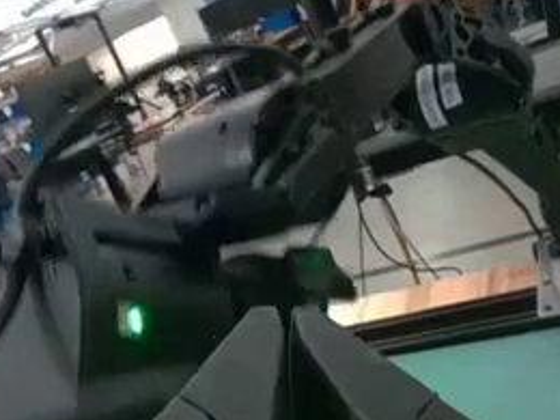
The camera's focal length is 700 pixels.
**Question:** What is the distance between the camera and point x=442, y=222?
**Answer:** 342.8cm

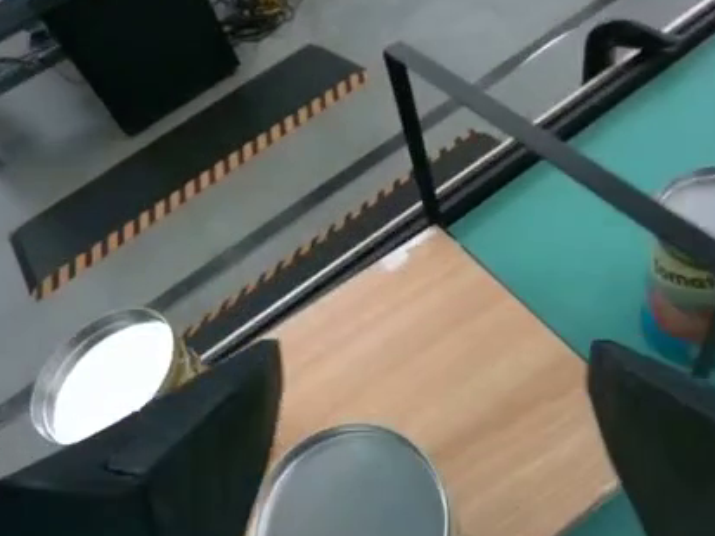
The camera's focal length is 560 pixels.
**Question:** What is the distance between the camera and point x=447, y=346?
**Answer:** 32.0cm

